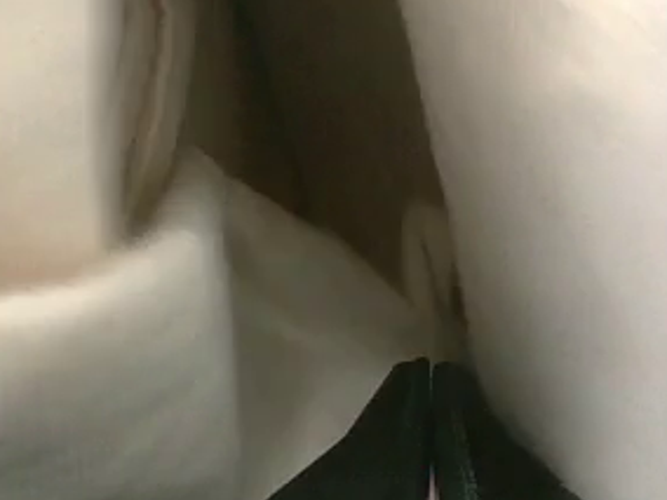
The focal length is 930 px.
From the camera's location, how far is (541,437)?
0.10m

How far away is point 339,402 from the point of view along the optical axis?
0.13 meters

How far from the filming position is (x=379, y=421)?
0.374 ft

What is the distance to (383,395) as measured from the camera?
4.87 inches
